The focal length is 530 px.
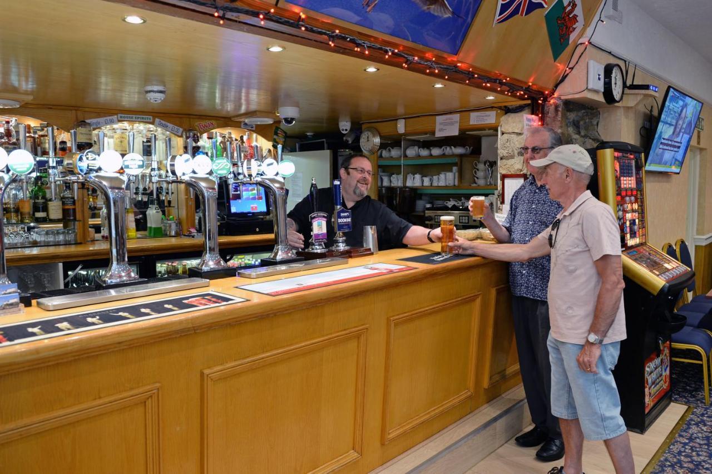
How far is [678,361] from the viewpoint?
192 inches

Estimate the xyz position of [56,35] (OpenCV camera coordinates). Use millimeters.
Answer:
(-1557, -1048, 2760)

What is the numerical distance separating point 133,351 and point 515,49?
11.1 ft

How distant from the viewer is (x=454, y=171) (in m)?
6.01

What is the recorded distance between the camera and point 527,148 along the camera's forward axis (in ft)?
9.59

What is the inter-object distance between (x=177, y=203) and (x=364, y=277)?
4.28 m

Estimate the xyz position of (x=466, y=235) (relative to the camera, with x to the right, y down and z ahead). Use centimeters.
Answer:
(74, -1, 354)

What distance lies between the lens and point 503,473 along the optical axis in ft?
9.39

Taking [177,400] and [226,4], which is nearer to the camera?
[177,400]

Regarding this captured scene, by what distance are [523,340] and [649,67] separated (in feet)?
12.4

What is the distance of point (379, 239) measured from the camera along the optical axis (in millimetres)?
3512

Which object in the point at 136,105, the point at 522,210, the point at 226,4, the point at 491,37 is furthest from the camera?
the point at 136,105

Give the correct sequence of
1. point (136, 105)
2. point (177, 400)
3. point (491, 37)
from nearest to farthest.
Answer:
1. point (177, 400)
2. point (491, 37)
3. point (136, 105)

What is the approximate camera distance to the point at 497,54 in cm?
382

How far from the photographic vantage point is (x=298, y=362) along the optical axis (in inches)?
79.8

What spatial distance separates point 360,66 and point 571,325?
83.1 inches

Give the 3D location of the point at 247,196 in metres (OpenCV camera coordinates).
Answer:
(-1.27, -0.47, 6.18)

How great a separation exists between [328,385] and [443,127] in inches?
154

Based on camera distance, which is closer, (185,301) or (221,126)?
(185,301)

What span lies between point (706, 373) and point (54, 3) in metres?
4.68

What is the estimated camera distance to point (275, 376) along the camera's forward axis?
1.95m

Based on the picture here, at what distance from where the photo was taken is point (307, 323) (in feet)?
6.71
